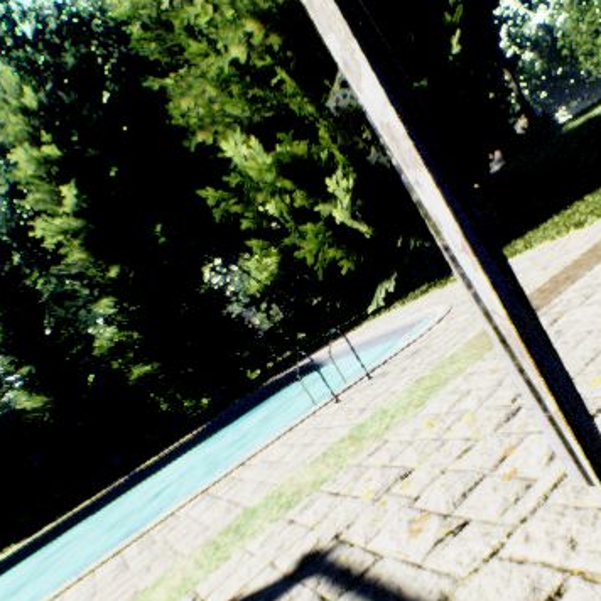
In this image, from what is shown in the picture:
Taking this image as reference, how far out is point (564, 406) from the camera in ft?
7.28

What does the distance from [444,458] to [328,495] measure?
1.16 metres

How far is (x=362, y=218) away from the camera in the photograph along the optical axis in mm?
19904

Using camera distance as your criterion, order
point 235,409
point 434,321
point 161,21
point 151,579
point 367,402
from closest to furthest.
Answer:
1. point 151,579
2. point 367,402
3. point 434,321
4. point 235,409
5. point 161,21

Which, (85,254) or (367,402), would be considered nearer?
(367,402)

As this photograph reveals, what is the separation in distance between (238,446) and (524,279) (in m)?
11.8

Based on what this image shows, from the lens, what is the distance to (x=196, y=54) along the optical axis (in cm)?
2169

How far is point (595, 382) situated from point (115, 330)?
2479 cm

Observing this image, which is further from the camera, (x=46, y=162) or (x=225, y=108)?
(x=46, y=162)

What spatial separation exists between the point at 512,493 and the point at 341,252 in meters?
16.9

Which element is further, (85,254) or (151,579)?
(85,254)

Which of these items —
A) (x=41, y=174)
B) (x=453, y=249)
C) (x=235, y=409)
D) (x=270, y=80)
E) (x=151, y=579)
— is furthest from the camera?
(x=41, y=174)

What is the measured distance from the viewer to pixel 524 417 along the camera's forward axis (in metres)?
3.40

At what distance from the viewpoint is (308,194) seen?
2034 cm

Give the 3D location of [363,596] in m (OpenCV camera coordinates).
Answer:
(0.31, 1.48, 2.50)

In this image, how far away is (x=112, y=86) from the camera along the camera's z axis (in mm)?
40421

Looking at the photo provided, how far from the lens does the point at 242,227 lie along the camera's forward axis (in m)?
22.0

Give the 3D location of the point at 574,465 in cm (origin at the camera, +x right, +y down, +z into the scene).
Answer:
(126, 76, 226)

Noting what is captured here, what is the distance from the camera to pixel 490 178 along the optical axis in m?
19.9

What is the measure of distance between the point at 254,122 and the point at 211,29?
321 centimetres

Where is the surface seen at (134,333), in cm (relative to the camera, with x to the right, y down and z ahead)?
(-719, 167, 2529)

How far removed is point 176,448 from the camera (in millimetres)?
17028

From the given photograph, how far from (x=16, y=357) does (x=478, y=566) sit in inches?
993
